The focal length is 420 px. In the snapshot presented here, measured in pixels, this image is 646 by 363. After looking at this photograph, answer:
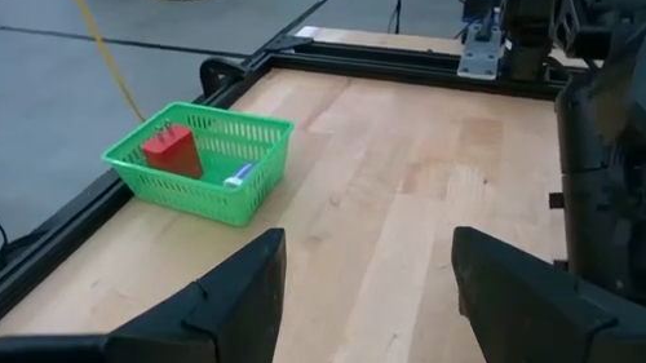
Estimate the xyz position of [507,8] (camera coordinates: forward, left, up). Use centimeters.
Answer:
(50.2, -22.6, 21.3)

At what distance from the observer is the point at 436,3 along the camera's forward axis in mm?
3319

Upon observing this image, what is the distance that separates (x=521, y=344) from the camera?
0.076 m

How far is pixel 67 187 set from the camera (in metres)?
1.807

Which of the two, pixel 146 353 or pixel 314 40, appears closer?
pixel 146 353

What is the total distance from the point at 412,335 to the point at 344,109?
0.322 metres

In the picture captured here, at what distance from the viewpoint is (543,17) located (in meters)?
0.476

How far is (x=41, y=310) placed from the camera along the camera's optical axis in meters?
0.333

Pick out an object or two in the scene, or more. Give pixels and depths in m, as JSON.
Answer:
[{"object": "green basket", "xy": [203, 158], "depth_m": 0.475}]

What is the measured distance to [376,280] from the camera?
338mm

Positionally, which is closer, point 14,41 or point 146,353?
point 146,353

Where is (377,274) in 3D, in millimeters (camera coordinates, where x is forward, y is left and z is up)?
(342, -45, -75)

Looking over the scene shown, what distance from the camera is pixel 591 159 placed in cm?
22.1

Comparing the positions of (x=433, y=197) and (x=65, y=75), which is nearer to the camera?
(x=433, y=197)

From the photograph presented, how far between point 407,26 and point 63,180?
235.7 cm

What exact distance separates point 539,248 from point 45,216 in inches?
72.71

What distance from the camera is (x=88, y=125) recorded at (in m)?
2.212

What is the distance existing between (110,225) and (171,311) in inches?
15.04
